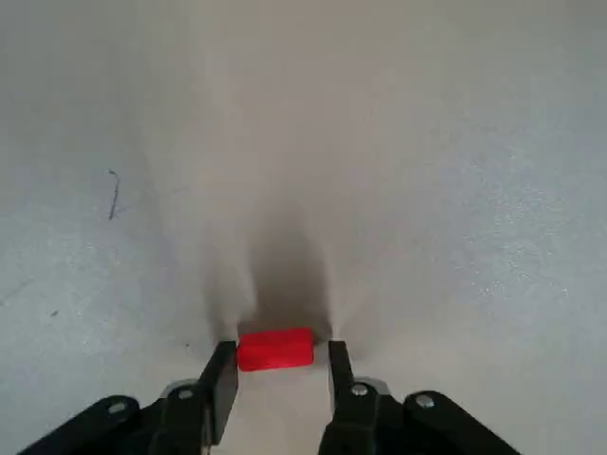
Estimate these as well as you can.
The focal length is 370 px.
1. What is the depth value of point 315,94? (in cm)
14.1 cm.
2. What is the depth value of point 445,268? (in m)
0.156 m.
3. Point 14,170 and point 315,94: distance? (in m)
0.126 m.
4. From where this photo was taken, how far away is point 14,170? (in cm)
14.9 cm.
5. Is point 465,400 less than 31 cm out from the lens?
Yes.
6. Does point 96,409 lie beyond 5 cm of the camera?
Yes.
